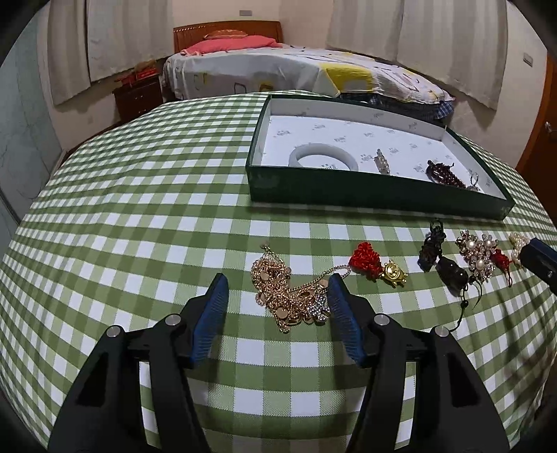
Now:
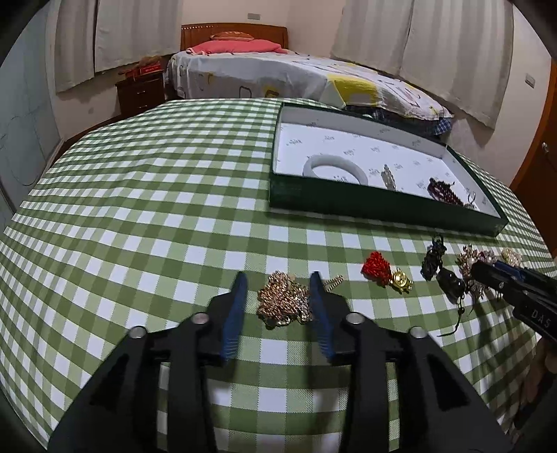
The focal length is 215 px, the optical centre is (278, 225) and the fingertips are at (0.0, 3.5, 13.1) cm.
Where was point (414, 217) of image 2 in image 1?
[410, 203]
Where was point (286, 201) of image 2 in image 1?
[268, 194]
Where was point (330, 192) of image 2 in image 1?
[316, 181]
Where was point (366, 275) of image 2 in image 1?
[354, 268]
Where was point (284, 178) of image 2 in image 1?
[261, 170]
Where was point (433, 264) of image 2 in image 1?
[431, 253]
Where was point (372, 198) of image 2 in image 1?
[362, 185]
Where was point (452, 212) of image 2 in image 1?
[453, 195]
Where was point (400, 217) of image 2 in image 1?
[394, 204]
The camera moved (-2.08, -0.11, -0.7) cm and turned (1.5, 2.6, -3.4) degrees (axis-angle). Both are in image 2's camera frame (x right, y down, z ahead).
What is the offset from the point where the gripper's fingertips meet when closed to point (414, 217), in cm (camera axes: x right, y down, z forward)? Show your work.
In image 1: (410, 203)
Lens distortion: too large to triangulate
Depth by eye: about 17.6 cm
Right of the camera: about 13.0 cm
Down from the camera: about -0.7 cm
Offset = (right, down, depth) - fingertips = (13.0, -0.7, 17.6) - (0.0, 3.5, 13.1) = (13.0, -4.2, 4.5) cm
If I closed now, would that point be between the fingertips? no
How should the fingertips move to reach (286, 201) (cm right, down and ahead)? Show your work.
In image 1: (268, 194)
Lens distortion: small
Corrected for the turn = (268, 194) rotated by (-1.5, -2.6, 3.4) degrees = (260, 199)
Disparity in x = 260 - 286 = -26 px
Pixels from centre = 260 - 278 = -18 px
Depth = (focal length * move right - pixels from centre * move ahead) / disparity = (215 * (-2.08) - (-18) * (-0.7)) / (-26) = (-447.2 - 12.6) / (-26) = -459.8 / (-26) = 17.7 cm
Right of the camera = (x - centre x) * depth / focal length = (286 - 278) * 17.7 / 215 = 0.7 cm
Down from the camera = (y - centre y) * depth / focal length = (201 - 225) * 17.7 / 215 = -2.0 cm
Offset = (right, down, depth) - fingertips = (0.7, -2.0, 17.7) - (0.0, 3.5, 13.1) = (0.7, -5.5, 4.6) cm
If I closed now, would that point be between the fingertips? no
